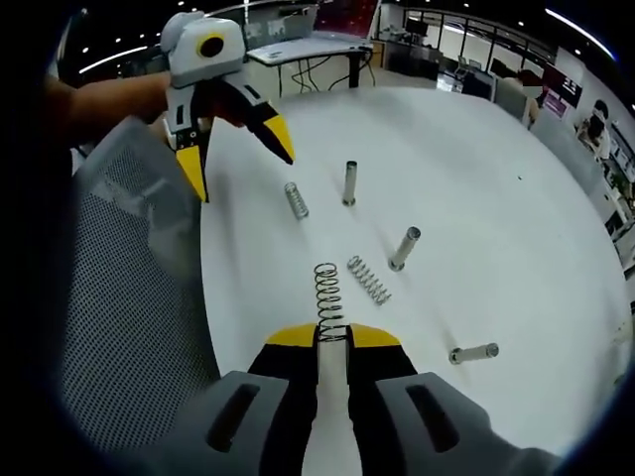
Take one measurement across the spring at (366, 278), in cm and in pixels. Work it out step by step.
Physical span ≈ 5.4 cm
Edges: (350, 258), (385, 302)
Span in pixels = √((385 - 350)² + (302 - 258)²) = 56 px
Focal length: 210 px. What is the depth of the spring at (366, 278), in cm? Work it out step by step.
Distance from the camera = focal length × physical span / span in pixels = 210 × 5.4 / 56 = 20.2 cm
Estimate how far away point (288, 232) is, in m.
0.229
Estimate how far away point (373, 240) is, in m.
0.221
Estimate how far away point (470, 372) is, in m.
0.133
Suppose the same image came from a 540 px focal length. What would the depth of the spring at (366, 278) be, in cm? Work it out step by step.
Distance from the camera = focal length × physical span / span in pixels = 540 × 5.4 / 56 = 52.1 cm
